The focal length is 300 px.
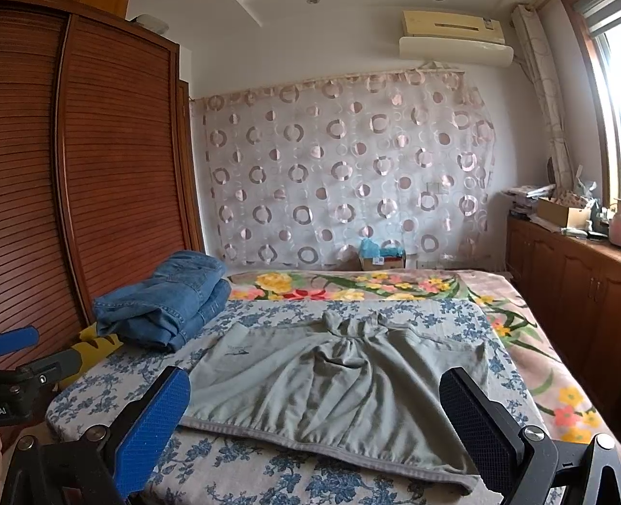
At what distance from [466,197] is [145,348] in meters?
1.973

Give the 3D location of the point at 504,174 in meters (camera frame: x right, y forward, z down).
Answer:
(1.279, 1.708, -0.561)

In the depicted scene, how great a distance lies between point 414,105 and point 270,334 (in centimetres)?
188.6

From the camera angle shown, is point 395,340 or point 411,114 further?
point 411,114

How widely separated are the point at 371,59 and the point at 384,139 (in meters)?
0.598

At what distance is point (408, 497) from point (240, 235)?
2.256 m

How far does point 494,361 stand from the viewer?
11.79 inches

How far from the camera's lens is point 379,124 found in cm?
187.2

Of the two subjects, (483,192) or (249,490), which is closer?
(249,490)

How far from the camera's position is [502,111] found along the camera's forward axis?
1604mm

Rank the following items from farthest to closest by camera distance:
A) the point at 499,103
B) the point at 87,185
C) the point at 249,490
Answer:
the point at 499,103
the point at 87,185
the point at 249,490

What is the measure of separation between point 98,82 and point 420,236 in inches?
78.09

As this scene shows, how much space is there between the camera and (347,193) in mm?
2041

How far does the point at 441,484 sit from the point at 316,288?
100.5cm

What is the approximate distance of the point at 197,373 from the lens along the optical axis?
0.341 meters

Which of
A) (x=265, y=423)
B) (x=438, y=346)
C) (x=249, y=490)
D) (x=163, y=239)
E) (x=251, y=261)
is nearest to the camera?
(x=249, y=490)

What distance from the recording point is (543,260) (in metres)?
1.400

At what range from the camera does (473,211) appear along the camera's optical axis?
1.828 m

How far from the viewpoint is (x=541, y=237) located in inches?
55.66

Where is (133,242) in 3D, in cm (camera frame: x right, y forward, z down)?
(-70.3, 108.4, -6.1)

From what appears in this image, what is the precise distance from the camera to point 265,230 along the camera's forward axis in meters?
2.250

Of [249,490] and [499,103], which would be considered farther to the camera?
[499,103]

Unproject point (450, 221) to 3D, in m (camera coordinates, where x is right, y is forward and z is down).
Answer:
(0.924, 1.885, -0.226)
